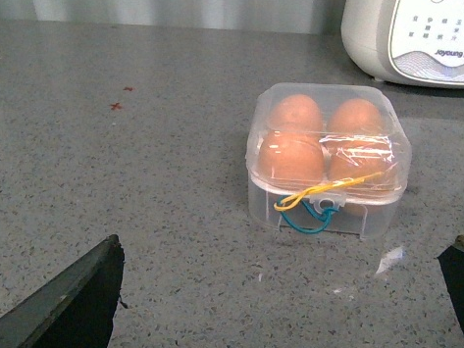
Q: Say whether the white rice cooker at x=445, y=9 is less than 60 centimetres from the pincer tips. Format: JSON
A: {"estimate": true}
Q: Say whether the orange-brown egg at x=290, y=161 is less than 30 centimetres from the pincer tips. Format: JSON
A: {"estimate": true}
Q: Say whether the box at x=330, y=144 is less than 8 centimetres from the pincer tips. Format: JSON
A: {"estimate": false}
